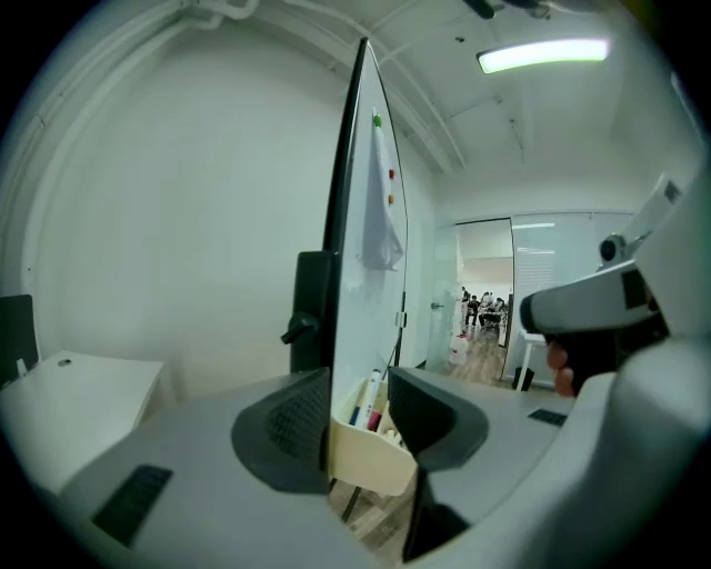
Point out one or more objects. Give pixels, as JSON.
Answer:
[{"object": "board", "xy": [362, 278]}, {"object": "tray", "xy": [373, 455]}]

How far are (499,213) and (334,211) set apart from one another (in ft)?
9.272

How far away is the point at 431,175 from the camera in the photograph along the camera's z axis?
237.7cm

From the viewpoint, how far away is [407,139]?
1.868 meters

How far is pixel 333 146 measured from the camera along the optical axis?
1048 millimetres

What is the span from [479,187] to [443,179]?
1.988ft

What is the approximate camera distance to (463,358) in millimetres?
2343

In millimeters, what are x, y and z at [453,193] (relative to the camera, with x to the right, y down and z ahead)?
(1563, -1456, 2260)

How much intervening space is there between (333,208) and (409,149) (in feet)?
8.608

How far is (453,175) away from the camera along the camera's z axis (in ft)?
7.354

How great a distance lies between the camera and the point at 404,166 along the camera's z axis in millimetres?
1772

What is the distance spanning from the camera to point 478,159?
77.12 inches

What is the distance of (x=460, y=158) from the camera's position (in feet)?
6.416

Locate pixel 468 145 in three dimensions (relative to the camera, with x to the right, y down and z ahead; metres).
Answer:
(1.700, -2.121, 1.805)
